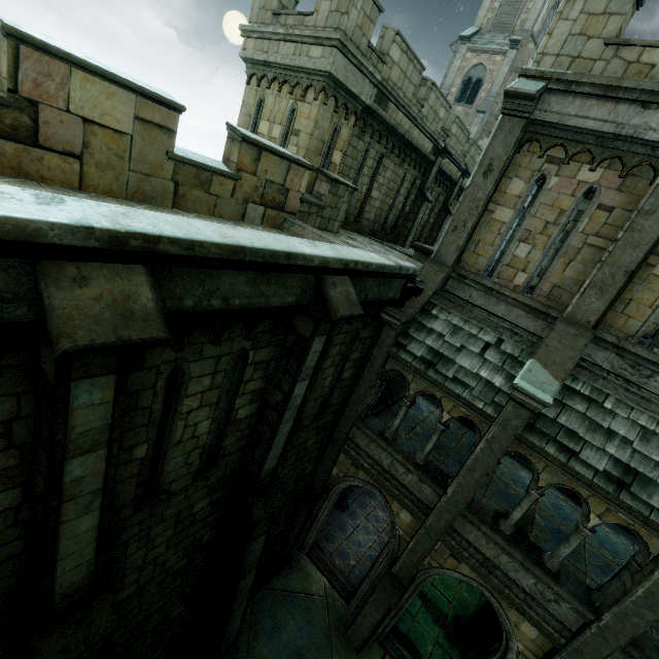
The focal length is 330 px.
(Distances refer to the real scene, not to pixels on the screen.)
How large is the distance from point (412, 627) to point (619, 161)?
14049 millimetres

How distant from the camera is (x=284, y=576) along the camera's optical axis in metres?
10.6

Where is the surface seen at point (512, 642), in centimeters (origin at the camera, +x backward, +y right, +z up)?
(-746, 414, -708)

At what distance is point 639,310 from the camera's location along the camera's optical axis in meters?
6.48

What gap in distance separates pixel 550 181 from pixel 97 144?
28.4 feet

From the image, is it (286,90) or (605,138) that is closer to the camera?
(605,138)

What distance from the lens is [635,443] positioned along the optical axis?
6.14 meters

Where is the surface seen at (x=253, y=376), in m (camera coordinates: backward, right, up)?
(-5.42, -1.24, -0.77)

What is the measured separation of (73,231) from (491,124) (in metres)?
33.4

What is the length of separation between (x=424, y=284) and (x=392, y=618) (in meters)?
9.59

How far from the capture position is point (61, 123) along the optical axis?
15.8 feet

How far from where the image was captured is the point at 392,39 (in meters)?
9.76

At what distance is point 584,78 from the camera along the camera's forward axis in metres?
6.34

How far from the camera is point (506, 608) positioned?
7387 millimetres

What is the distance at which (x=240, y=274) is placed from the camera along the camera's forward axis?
384 cm

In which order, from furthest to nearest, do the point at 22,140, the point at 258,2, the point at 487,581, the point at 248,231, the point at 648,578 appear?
the point at 258,2
the point at 487,581
the point at 648,578
the point at 22,140
the point at 248,231

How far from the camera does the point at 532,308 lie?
744 cm

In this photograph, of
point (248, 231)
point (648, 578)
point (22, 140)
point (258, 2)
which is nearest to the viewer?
point (248, 231)

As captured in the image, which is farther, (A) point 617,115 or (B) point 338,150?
(B) point 338,150

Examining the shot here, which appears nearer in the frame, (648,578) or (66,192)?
(66,192)

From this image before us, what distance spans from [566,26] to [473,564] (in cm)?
1152

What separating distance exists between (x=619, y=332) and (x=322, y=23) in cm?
1032

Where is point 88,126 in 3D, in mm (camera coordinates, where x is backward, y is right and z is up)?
(-5043, -3696, 3112)
